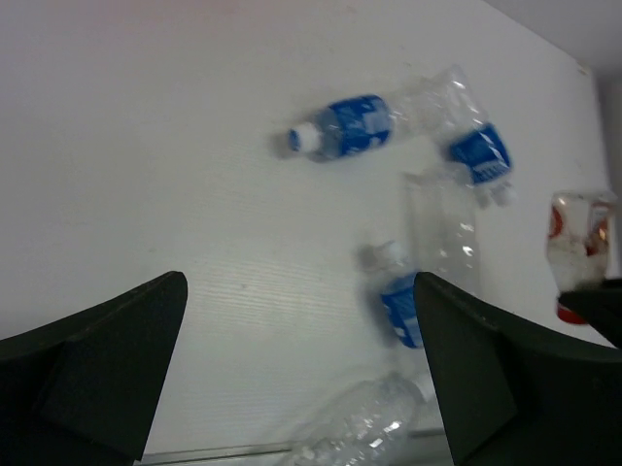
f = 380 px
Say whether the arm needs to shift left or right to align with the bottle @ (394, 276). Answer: right
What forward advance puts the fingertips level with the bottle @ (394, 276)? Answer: 0.170m
